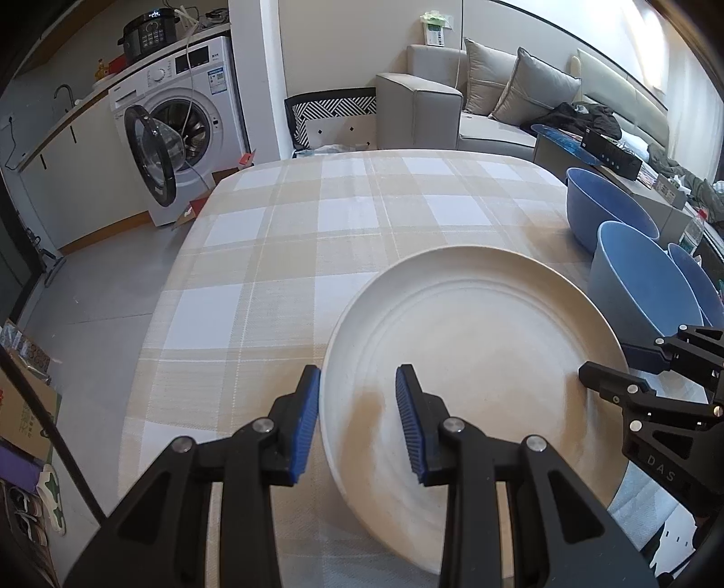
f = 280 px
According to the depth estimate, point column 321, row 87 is 125 centimeters from the camera.
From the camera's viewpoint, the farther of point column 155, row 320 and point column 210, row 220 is point column 210, row 220.
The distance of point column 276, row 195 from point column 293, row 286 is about 20 centimeters.
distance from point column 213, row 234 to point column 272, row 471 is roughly 34 centimeters
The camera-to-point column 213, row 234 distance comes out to 33 centimeters.
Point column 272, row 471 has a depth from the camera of 6 centimeters.
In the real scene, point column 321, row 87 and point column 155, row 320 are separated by 160 centimeters, point to point.
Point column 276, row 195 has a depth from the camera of 38 centimeters.
